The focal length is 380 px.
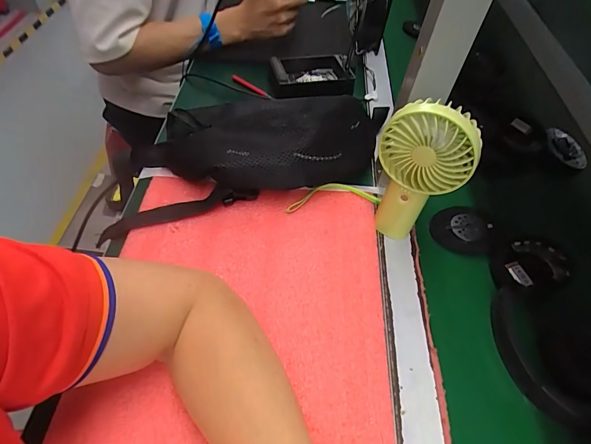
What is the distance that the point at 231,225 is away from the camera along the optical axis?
428 millimetres

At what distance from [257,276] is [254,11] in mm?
487

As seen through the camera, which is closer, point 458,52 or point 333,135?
point 458,52

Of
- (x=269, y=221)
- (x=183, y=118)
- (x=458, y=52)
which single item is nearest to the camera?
(x=458, y=52)

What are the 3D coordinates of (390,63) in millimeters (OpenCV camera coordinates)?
(220, -367, 875)

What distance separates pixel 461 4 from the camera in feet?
1.041

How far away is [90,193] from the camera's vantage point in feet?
2.274

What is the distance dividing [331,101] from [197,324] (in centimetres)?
33.2

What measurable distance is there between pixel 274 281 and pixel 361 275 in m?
0.092

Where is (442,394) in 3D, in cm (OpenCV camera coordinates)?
(13.2, 15.5, 33.9)

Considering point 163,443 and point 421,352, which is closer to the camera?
point 163,443

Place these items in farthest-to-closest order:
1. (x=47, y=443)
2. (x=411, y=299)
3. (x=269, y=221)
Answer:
(x=269, y=221)
(x=411, y=299)
(x=47, y=443)

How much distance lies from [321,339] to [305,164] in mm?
202

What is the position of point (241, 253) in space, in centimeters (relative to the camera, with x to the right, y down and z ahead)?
(-5.8, 3.4, 40.8)

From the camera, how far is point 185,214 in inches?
17.13

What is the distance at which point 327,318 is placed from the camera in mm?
366

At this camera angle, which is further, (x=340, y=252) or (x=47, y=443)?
(x=340, y=252)

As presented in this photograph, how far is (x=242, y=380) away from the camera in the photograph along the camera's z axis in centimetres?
26.5

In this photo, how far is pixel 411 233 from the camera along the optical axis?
0.438m

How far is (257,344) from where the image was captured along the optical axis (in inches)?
11.20

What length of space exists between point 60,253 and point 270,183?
243 millimetres

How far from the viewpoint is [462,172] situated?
1.110 feet

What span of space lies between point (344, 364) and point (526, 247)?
259mm
